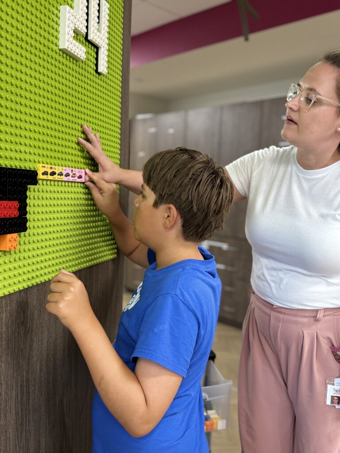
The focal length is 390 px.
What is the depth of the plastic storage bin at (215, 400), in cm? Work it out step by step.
Opposite edges: (213, 361), (206, 432)
Real size ≈ 27.7 cm
Apparent size = √((213 − 206)² + (432 − 361)²) = 71 px
Distance = focal length × real size / apparent size = 390 × 27.7 / 71 = 152.2 cm
